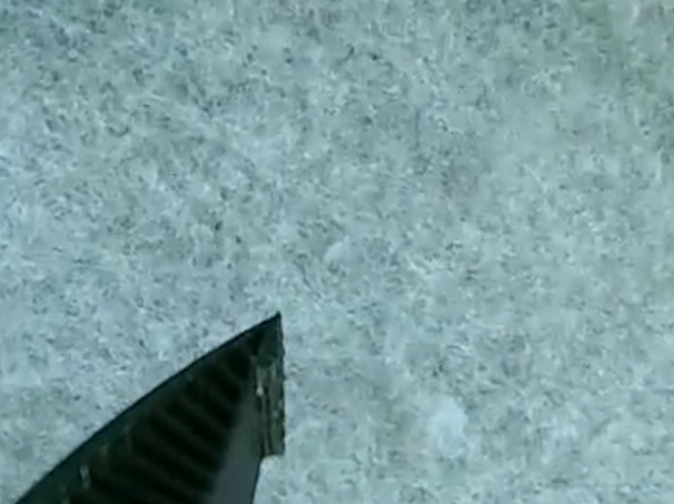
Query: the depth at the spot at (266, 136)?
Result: ~15.8 cm
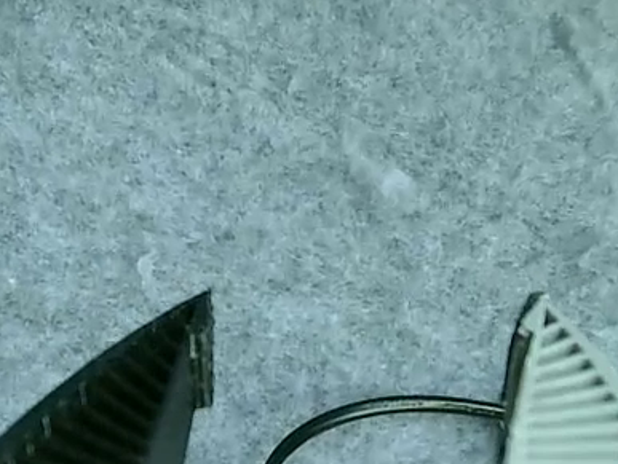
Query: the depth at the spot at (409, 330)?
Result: ~23.3 cm
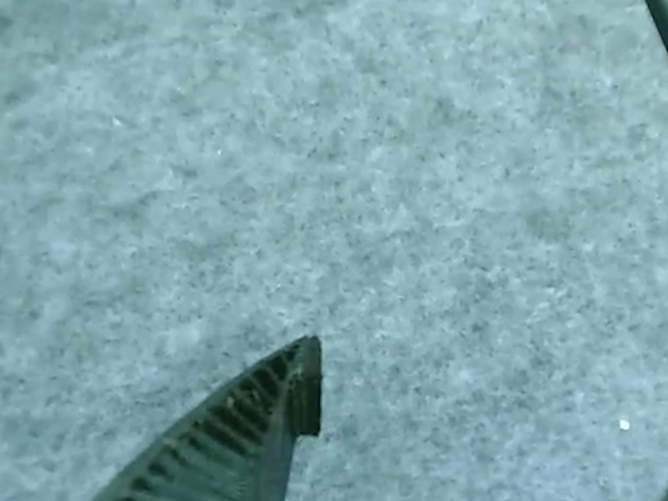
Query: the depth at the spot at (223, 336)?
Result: ~14.9 cm
